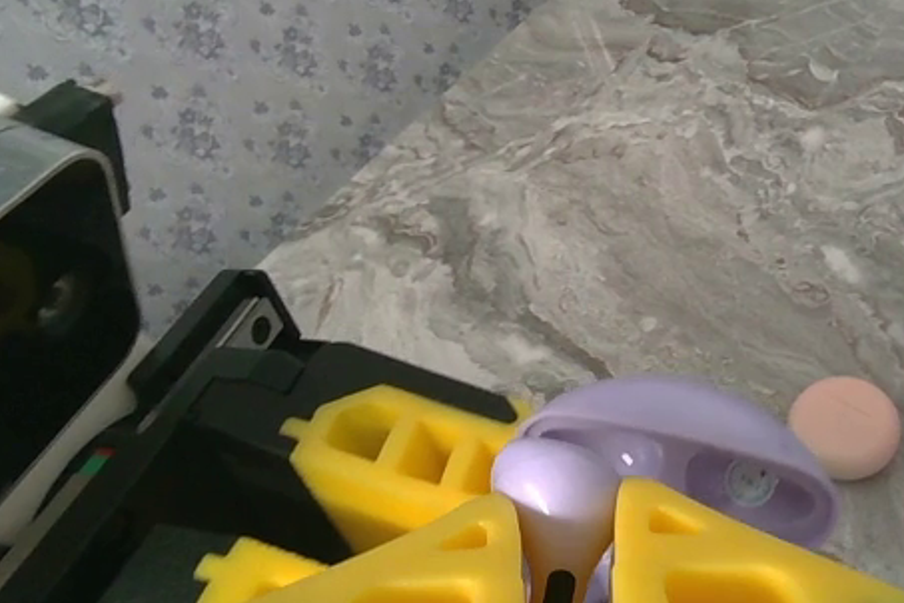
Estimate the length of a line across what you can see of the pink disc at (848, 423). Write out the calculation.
Real size ≈ 4.7 cm
Endpoints: (815, 384), (884, 466)
Size in the image = sqrt((884 - 815)^2 + (466 - 384)^2) = 107 px
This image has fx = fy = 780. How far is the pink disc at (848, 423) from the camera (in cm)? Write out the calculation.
Depth = focal length * real size / size in the image = 780 * 4.7 / 107 = 34.3 cm
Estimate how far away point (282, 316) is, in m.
0.17
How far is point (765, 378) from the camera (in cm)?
40.8
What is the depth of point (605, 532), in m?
0.09
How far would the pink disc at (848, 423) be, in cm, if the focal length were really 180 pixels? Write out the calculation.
Depth = focal length * real size / size in the image = 180 * 4.7 / 107 = 7.9 cm
